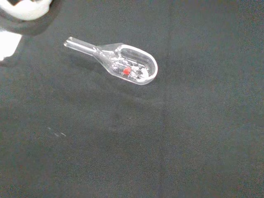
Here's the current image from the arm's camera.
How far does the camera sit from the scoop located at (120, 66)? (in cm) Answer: Estimated at 28.3 centimeters.
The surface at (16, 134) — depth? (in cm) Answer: I'd say 23.9 centimeters.
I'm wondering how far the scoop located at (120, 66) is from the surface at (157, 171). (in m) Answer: Best guess: 0.120 meters.
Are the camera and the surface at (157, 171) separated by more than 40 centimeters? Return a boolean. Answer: False
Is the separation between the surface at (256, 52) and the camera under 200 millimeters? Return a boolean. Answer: False
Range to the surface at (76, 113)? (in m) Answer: Estimated at 0.257 meters.
